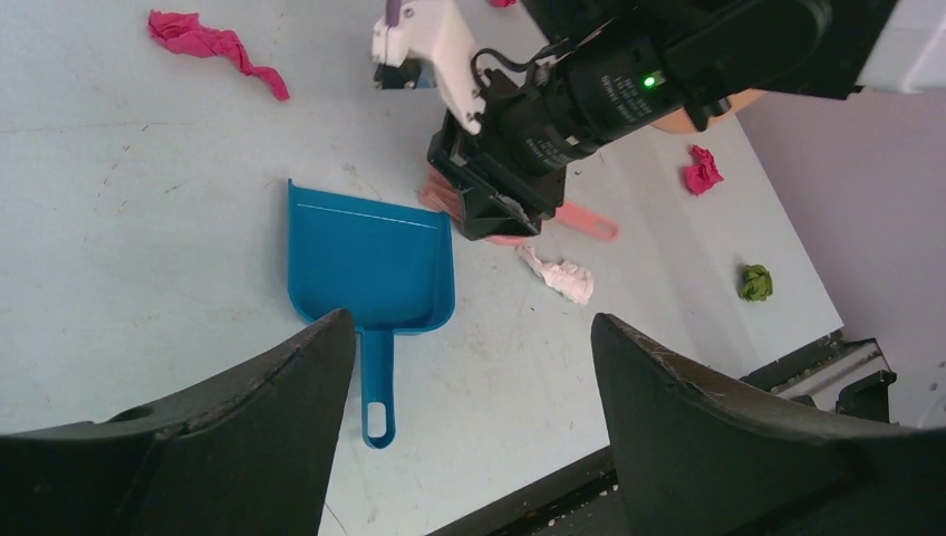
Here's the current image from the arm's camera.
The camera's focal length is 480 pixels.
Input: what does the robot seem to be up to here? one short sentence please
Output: it looks like it's cleaning up scraps scattered on a table.
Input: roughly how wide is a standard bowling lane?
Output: about 1 metre (around 42 inches)
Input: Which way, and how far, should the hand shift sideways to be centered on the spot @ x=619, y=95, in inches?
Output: 3.0 right
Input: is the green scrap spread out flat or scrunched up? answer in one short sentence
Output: it's scrunched up into a small wad.
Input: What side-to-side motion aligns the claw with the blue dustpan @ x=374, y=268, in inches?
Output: 2.9 left
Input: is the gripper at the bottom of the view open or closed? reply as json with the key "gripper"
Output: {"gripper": "open"}
